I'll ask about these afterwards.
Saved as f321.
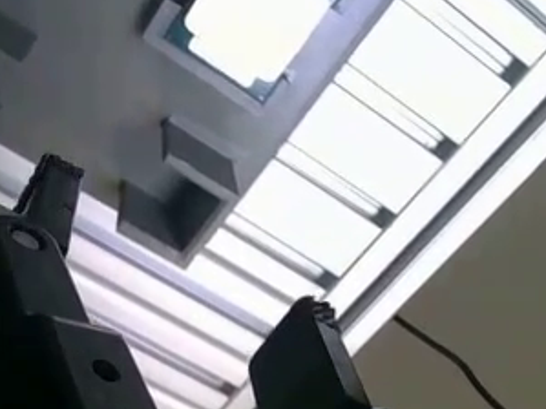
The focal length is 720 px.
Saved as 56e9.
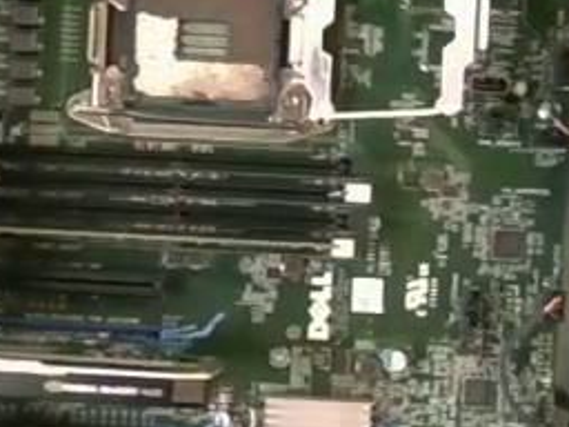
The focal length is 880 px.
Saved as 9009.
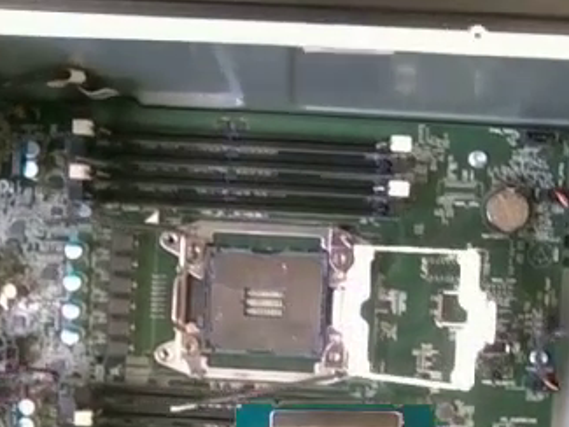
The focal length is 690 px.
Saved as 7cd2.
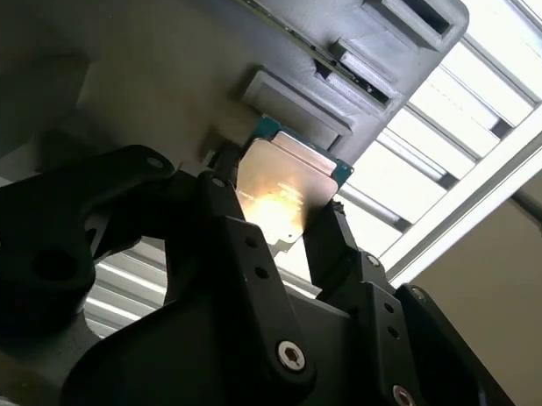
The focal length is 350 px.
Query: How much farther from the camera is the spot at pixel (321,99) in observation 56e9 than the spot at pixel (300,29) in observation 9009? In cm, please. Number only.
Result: 14.9
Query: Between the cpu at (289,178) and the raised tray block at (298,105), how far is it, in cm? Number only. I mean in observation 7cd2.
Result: 4.9
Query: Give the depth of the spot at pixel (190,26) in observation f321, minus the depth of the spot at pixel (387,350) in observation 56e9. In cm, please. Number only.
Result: -6.8
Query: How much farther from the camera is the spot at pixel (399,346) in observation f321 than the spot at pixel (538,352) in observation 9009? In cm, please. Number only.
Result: 105.4
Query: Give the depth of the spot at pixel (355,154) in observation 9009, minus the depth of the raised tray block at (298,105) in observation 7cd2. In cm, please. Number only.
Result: 16.4
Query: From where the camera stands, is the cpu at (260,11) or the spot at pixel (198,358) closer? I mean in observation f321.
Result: cpu at (260,11)
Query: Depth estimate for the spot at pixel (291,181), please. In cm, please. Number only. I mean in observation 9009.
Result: 33.3
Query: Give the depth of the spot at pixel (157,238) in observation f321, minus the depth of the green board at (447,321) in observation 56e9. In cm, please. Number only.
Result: -5.9
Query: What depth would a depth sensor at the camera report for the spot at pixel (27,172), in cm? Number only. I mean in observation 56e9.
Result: 33.9
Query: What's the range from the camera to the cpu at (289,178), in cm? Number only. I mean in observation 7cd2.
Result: 14.2
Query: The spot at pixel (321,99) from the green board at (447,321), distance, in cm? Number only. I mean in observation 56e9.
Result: 9.9
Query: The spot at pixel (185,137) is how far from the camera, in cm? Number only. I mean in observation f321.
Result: 29.3
